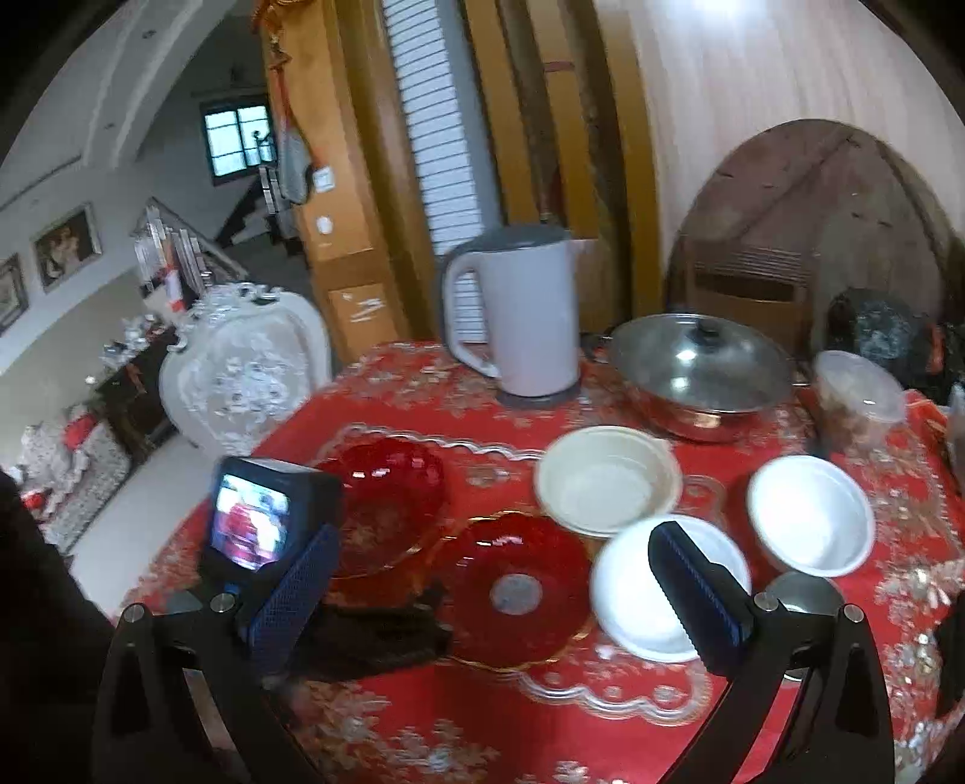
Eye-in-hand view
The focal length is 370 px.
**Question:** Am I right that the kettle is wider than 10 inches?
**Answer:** Nope.

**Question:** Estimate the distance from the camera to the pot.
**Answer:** 19.8 inches.

